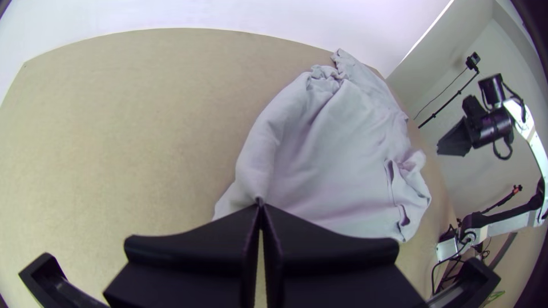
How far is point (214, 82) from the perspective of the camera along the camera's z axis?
28.8 centimetres

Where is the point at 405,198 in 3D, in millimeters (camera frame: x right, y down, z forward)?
(251, 73, 272)

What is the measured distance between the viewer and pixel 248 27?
41.2cm

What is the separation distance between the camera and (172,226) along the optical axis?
0.17 metres

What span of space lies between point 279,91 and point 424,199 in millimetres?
342

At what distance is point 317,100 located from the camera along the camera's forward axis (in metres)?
0.28

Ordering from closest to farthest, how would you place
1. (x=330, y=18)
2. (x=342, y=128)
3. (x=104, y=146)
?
(x=104, y=146), (x=342, y=128), (x=330, y=18)

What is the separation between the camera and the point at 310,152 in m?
0.25

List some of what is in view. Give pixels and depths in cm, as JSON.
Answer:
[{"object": "cloth", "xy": [337, 154], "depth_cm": 28.1}]

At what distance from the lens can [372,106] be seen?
0.37 m

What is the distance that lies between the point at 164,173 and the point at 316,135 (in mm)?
199

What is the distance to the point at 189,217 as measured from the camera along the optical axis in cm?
18.3

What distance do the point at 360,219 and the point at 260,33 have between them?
0.47 meters

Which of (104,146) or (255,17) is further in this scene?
(255,17)

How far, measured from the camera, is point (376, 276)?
0.04 m

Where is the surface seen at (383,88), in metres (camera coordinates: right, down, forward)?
(0.399, -0.221, 0.528)

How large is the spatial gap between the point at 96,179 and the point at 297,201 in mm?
230

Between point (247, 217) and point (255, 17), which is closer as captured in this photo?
point (247, 217)
